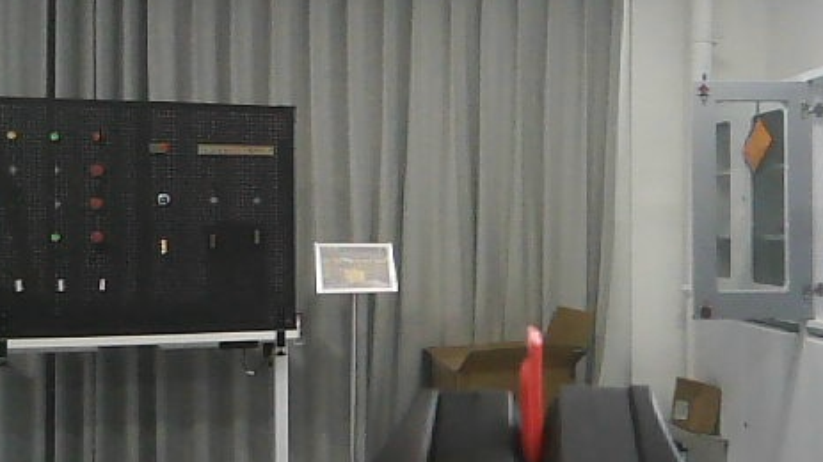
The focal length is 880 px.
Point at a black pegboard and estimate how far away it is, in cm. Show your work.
Pixel: (139, 217)
Edge pixels: (139, 102), (139, 333)
Apparent size = 333 - 102 = 231 px
Physical size ≈ 74.9 cm
Depth = focal length × physical size / apparent size = 880 × 74.9 / 231 = 285.3 cm
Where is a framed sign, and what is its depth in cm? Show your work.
Pixel: (349, 267)
Edge pixels: (317, 267), (393, 267)
Apparent size = 393 - 317 = 76 px
Physical size ≈ 27.7 cm
Depth = focal length × physical size / apparent size = 880 × 27.7 / 76 = 320.7 cm
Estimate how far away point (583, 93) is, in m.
3.93
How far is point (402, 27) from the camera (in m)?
3.75
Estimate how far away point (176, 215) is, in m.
2.89
